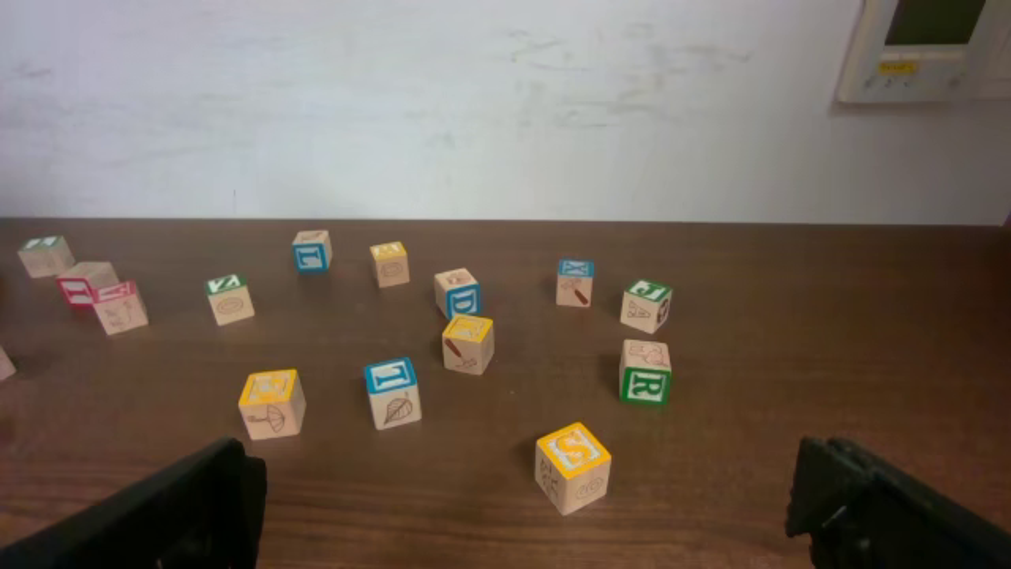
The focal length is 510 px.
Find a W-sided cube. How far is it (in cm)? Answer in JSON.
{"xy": [390, 380], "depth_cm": 32.1}
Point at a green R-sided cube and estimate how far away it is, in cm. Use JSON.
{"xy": [643, 378], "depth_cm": 33.6}
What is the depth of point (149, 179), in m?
0.62
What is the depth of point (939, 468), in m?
0.30
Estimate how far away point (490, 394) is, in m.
0.36
